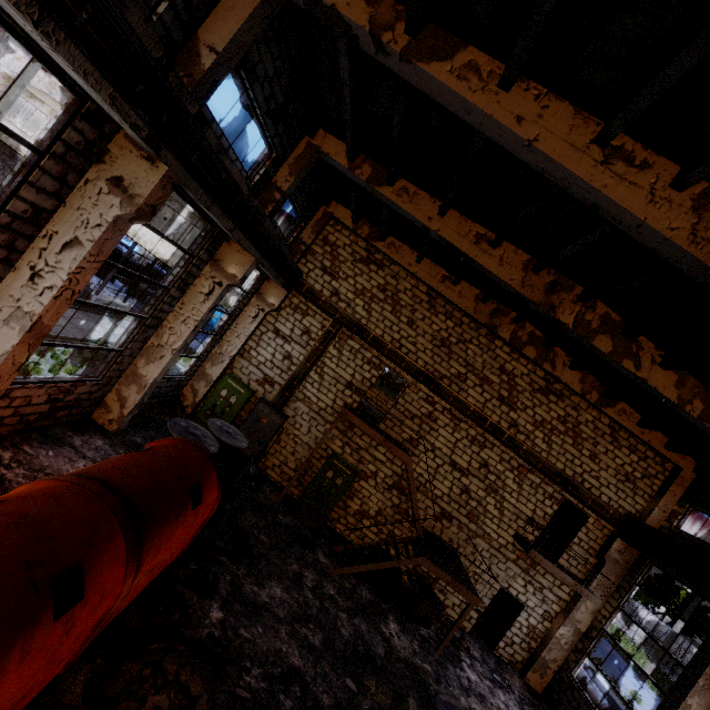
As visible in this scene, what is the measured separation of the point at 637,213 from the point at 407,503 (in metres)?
12.2

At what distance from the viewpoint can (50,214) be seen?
5.56m

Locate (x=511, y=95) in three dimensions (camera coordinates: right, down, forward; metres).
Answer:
(2.44, -4.03, 5.52)

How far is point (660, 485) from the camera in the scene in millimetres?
14062

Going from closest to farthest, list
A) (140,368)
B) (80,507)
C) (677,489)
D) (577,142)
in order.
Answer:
(80,507)
(577,142)
(140,368)
(677,489)

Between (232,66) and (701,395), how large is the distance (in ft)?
44.1

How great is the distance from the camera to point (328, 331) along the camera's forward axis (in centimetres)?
1459

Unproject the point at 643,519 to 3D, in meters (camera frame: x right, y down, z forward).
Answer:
(11.19, 6.38, 13.74)

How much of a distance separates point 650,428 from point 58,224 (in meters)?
18.1

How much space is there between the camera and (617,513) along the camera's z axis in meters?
14.0

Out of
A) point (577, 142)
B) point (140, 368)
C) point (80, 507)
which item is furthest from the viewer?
point (140, 368)

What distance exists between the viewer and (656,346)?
31.9 ft

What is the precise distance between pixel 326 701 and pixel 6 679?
615cm

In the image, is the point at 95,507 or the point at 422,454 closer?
the point at 95,507

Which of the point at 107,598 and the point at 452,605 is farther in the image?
the point at 452,605

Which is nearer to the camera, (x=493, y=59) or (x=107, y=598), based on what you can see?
(x=107, y=598)

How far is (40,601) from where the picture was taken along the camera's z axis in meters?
3.59

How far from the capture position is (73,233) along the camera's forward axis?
559 centimetres

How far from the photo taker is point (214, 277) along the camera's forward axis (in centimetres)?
1010

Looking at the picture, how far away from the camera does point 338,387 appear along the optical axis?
14562mm

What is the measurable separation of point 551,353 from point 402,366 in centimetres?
590

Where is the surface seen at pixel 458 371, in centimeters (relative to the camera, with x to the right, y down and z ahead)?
(423, 66, 1447)

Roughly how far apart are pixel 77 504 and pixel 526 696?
52.6 feet
